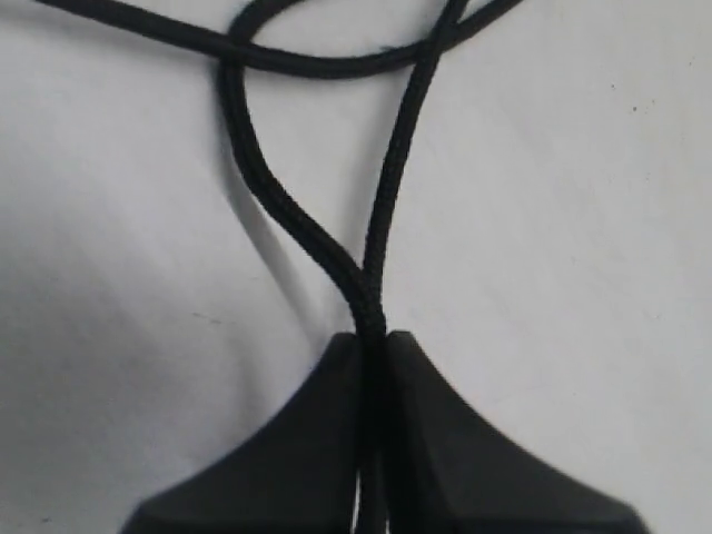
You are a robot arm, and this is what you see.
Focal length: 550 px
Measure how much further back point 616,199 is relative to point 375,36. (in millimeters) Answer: 57 mm
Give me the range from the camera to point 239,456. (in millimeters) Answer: 68 mm
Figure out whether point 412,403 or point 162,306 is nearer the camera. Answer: Point 412,403
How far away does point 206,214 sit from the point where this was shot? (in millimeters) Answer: 154 mm
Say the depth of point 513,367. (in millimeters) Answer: 208 mm
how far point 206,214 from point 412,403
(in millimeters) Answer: 92 mm
